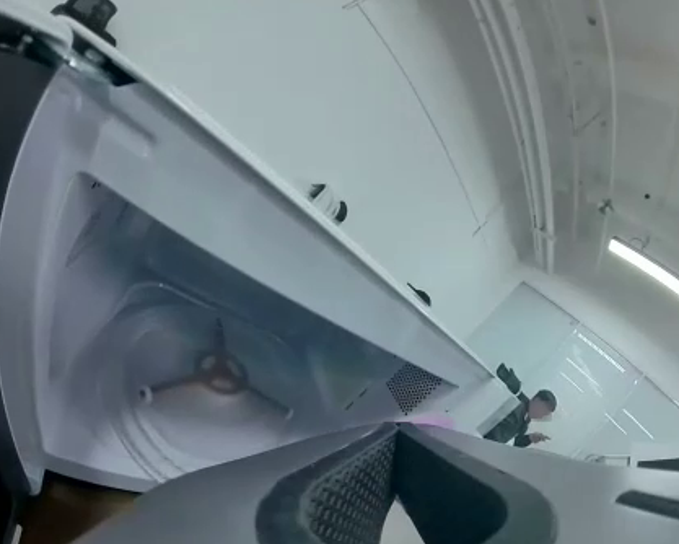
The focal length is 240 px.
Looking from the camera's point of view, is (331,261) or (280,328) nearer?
(331,261)

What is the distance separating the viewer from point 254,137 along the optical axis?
148.7cm

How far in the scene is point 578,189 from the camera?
212.4cm

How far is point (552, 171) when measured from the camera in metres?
2.154

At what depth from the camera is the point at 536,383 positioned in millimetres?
2289

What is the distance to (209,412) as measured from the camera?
0.211 m

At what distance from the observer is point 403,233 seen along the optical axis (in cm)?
222.6

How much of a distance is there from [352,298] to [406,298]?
1.08 inches

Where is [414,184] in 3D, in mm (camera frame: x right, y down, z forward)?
(628, -776, 2045)

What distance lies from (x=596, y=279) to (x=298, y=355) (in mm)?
4054

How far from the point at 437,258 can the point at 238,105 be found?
2.205 metres

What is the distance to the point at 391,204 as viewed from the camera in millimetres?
2055

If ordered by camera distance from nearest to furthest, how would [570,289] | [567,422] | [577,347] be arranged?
[567,422] < [577,347] < [570,289]

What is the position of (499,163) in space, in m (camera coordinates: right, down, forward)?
(1.683, -1.257, 2.264)

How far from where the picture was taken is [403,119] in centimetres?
174.9

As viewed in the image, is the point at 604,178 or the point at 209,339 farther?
the point at 604,178

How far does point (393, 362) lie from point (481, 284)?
11.096ft

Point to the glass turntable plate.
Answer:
[181,355]
